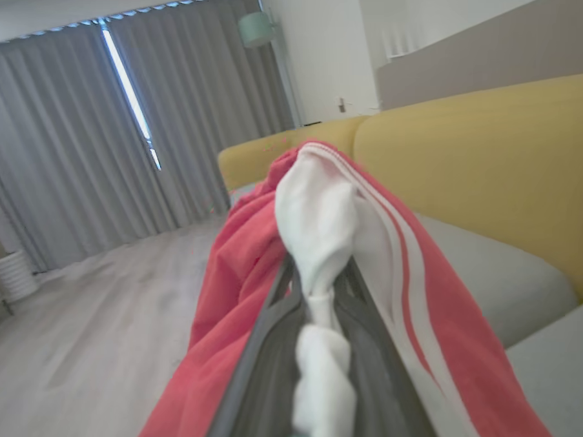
**Question:** nearer the camera? the spot at (x=83, y=162) or the spot at (x=9, y=366)
Reply in plain English.
**Answer:** Of the spot at (x=9, y=366) and the spot at (x=83, y=162), the one nearer the lens is the spot at (x=9, y=366).

**Question:** Say the depth of the spot at (x=64, y=374). [metres] Reply in plain English.
**Answer:** Relative to the camera, the spot at (x=64, y=374) sits at a depth of 1.39 m.

**Question:** How far does the camera sit from the spot at (x=13, y=203) in metres? Reply in plain English.
**Answer:** From the viewpoint of this photo, the spot at (x=13, y=203) is 3.12 m away.

**Question:** Guess how far the spot at (x=78, y=52) is from the lens. [metres] Reply in plain English.
**Answer:** In camera coordinates, the spot at (x=78, y=52) has a depth of 3.02 m.

**Question:** Tell me how far into the scene the spot at (x=163, y=91) sits, measured from the camera. [metres] Reply in plain English.
**Answer:** The range from the camera to the spot at (x=163, y=91) is 3.25 m.

